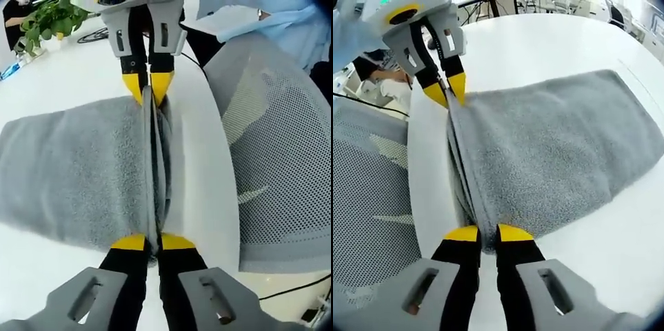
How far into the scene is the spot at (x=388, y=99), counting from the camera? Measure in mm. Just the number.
725
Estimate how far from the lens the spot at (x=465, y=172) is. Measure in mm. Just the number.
136
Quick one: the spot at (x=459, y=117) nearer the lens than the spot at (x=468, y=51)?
Yes.
